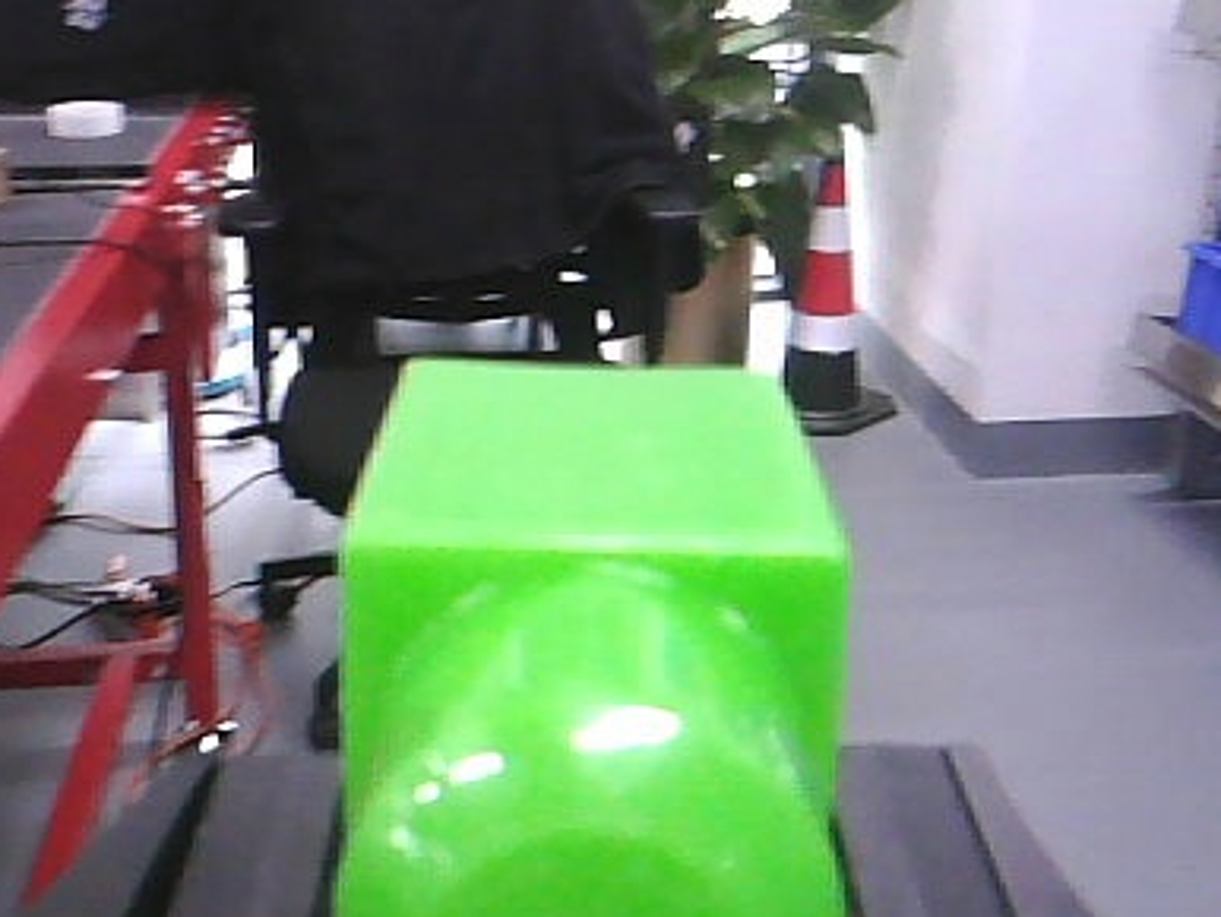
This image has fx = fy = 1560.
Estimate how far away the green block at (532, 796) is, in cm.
9.2
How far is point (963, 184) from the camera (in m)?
2.842
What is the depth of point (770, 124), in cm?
293.4
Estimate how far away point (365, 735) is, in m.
0.094
